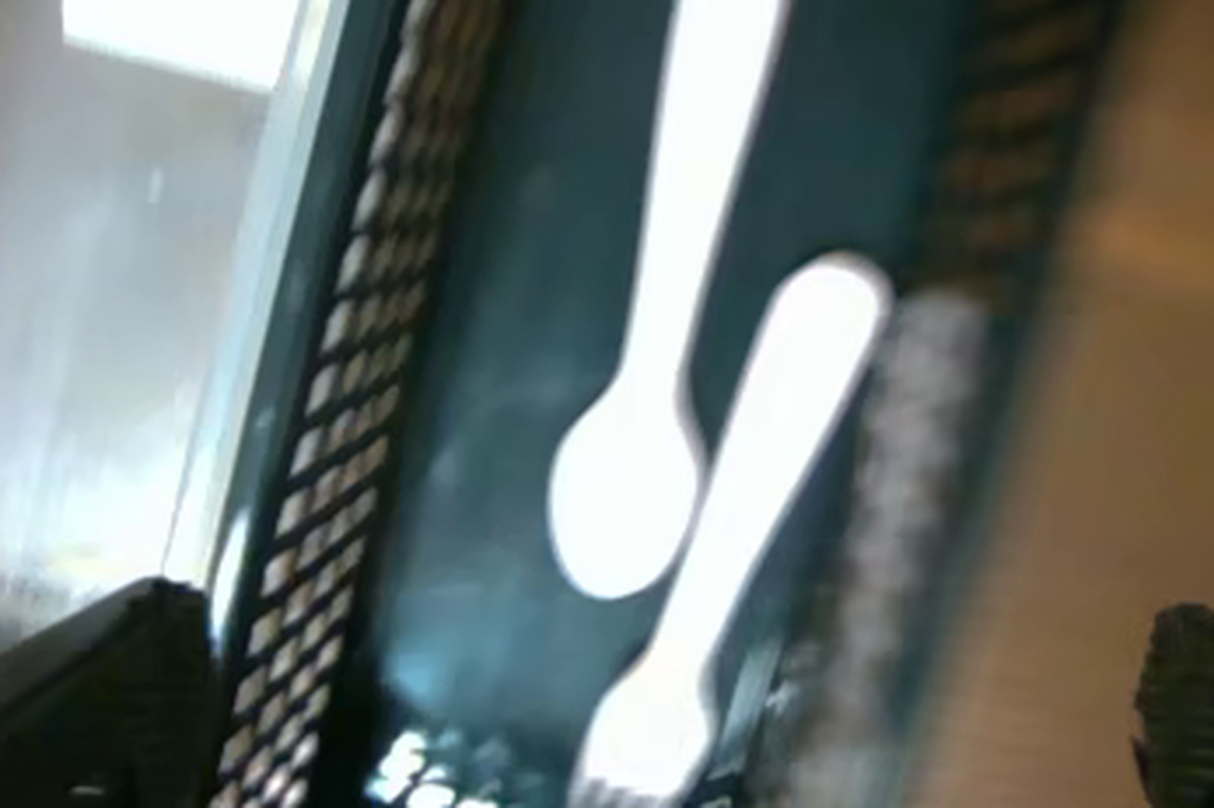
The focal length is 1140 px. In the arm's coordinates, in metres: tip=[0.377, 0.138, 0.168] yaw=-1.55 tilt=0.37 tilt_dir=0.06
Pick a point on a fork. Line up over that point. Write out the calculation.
Fork: at (652, 729)
Going straight down, the gripper lands at: (683, 372)
Gap right in the image ≈ -0.008 m
Gap up in the image ≈ -0.088 m
Image right, in the arm's axes = (cos(yaw), sin(yaw)) = (cos(-1.55), sin(-1.55)) = (0.021, -1.000)
Image up, in the arm's axes = (-sin(yaw), cos(yaw)) = (1.000, 0.021)
Move = gap right × image right + gap up × image up = -0.008 × (0.021, -1.000) + (-0.088) × (1.000, 0.021) = (-0.088, 0.006) m
Goal = tip + move = (0.377, 0.138) + (-0.088, 0.006) = (0.289, 0.144) m
Distance to move = √((-0.088)² + 0.006²) = 0.088 m
Already lined up (within 0.02 m)? 0.088 ≥ 0.02, so no
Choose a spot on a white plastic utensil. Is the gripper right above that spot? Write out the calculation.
White plastic utensil: at (627, 459)
Going straight down, the gripper lands at: (683, 372)
Gap right in the image ≈ -0.013 m
Gap up in the image ≈ -0.022 m
Image right, in the arm's axes = (cos(yaw), sin(yaw)) = (cos(-1.55), sin(-1.55)) = (0.021, -1.000)
Image up, in the arm's axes = (-sin(yaw), cos(yaw)) = (1.000, 0.021)
Move = gap right × image right + gap up × image up = -0.013 × (0.021, -1.000) + (-0.022) × (1.000, 0.021) = (-0.022, 0.013) m
Goal = tip + move = (0.377, 0.138) + (-0.022, 0.013) = (0.355, 0.151) m
Distance to move = √((-0.022)² + 0.013²) = 0.026 m
Lined up (within 0.02 m)? 0.026 ≥ 0.02, so no
